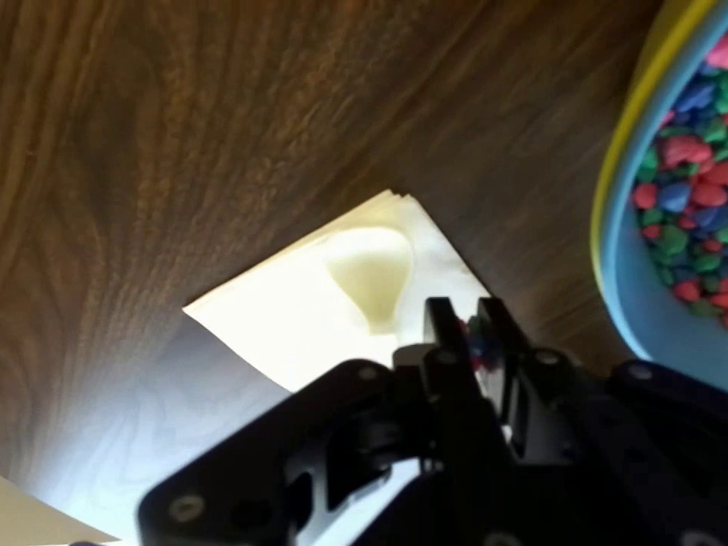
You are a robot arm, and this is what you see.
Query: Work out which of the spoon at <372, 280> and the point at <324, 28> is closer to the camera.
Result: the point at <324, 28>
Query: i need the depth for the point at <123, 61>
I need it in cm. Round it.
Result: It's about 18 cm away.
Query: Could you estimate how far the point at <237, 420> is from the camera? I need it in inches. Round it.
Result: Approximately 13 in.
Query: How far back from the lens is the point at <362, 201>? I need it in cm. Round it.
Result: Maybe 22 cm.
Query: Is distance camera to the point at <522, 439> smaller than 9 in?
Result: Yes.
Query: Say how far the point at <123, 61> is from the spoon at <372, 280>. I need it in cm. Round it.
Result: Roughly 12 cm in a straight line.
